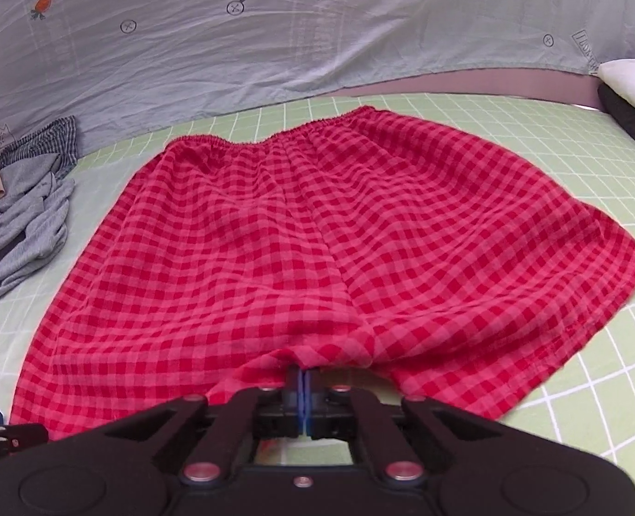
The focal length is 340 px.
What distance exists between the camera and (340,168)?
333 mm

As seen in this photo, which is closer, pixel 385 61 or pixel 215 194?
pixel 215 194

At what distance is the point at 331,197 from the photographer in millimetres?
292

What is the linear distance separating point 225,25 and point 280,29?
87 mm

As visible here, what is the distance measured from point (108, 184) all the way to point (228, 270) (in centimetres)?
29.5

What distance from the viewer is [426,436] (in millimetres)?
69

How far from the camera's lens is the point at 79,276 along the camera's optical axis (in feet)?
0.842

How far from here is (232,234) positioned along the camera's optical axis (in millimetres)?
261

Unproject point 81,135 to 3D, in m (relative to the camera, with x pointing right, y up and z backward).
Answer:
(-0.439, 0.243, -0.512)

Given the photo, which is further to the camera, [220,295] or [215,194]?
[215,194]

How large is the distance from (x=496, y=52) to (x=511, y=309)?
1.780 feet

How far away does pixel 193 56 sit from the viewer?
46.9cm

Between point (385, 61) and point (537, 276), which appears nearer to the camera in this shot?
point (537, 276)

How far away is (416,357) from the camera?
0.162 metres

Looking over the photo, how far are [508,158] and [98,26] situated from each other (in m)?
0.621

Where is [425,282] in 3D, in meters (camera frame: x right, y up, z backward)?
(0.071, -0.015, -0.219)

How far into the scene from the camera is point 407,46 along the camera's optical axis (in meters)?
0.474
